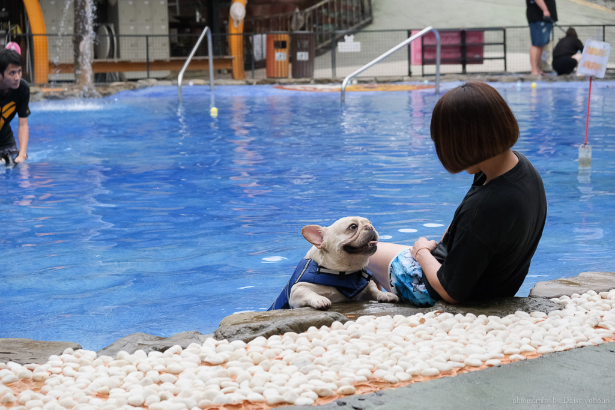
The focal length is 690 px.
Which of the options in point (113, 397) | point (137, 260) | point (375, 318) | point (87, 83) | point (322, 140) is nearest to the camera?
point (113, 397)

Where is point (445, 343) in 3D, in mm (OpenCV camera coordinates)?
(585, 586, 2912)

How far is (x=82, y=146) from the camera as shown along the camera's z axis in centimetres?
1129

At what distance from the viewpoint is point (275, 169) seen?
9.02m

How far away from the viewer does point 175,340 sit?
10.4ft

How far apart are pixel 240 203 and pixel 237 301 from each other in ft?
8.32

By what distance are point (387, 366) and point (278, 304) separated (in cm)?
138

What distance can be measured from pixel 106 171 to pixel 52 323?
4.91 metres

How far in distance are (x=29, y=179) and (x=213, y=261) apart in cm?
419

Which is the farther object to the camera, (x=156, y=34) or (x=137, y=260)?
(x=156, y=34)

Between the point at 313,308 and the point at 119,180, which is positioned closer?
the point at 313,308

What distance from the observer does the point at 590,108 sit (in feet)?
46.5

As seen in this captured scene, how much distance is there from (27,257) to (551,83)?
17.2 meters

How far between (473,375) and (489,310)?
0.81m

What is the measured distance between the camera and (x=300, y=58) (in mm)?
22516

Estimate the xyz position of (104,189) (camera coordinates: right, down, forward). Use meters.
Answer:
(-2.37, -0.18, 8.02)

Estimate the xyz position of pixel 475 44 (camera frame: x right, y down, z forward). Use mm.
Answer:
(5195, -4962, 21250)

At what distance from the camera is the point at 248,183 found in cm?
824

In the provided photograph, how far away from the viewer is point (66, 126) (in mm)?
13562

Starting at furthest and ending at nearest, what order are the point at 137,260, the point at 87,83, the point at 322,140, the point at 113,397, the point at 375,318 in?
the point at 87,83 > the point at 322,140 > the point at 137,260 > the point at 375,318 > the point at 113,397

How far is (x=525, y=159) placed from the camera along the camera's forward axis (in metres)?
3.19

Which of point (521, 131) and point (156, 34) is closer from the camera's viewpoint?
point (521, 131)

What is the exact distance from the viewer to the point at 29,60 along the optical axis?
2008 centimetres
